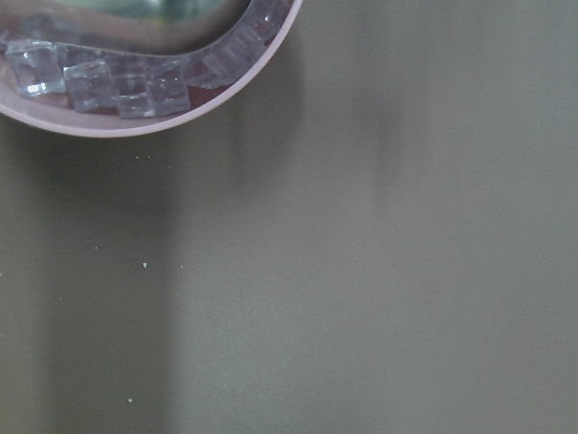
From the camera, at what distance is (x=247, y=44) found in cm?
23.3

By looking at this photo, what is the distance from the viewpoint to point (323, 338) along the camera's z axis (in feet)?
1.05

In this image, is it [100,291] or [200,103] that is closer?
[200,103]

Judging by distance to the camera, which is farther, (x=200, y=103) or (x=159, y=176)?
(x=159, y=176)

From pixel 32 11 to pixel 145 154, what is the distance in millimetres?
107

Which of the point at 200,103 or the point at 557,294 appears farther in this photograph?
the point at 557,294

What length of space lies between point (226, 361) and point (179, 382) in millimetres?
37

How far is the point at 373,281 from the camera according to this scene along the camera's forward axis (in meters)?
0.32

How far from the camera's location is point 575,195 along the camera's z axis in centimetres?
32.2

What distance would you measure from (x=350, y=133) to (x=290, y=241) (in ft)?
0.28

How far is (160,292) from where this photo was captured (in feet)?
1.02

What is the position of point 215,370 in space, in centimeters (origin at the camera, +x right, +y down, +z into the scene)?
(-5.3, 11.1, 31.9)

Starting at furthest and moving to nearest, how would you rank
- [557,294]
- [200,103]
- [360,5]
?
[557,294]
[360,5]
[200,103]

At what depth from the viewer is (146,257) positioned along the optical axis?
31.0cm

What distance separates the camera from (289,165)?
0.31 metres

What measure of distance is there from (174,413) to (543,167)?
0.32 metres

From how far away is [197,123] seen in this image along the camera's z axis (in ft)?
1.00

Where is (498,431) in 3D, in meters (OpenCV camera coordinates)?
(0.159, 0.164, 0.335)

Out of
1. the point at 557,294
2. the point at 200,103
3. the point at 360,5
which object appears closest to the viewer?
the point at 200,103

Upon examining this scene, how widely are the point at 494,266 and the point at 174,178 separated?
0.784 feet

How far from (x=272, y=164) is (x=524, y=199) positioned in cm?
18.4

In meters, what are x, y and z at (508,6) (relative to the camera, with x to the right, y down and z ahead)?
(0.154, -0.148, 0.307)

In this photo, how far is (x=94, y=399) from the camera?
0.32 m
